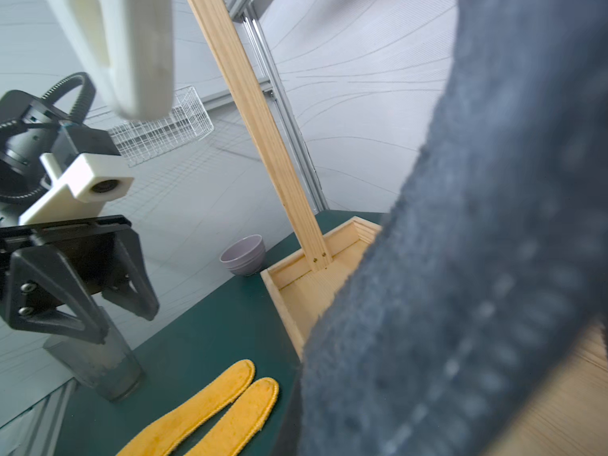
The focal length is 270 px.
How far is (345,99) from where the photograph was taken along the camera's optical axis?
61.6cm

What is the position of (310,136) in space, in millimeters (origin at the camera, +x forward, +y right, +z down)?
(787, 23, -252)

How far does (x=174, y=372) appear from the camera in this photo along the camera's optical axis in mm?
467

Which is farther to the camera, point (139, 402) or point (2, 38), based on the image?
point (2, 38)

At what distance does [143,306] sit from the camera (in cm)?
24.9

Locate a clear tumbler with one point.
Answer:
(100,365)

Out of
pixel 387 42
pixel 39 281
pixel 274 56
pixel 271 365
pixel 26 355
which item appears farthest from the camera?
pixel 274 56

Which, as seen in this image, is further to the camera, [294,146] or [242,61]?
[294,146]

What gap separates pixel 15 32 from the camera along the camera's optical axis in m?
0.506

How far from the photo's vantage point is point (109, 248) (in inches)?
10.26

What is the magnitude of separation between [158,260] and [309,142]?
1.656 feet

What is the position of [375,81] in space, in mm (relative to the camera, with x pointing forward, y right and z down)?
(535, 146, -276)

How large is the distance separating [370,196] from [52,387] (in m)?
0.811

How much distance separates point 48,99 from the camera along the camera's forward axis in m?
0.258

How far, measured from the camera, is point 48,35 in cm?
53.0

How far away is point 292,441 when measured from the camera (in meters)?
0.065

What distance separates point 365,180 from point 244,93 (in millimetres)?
377

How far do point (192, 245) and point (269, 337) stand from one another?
366 mm
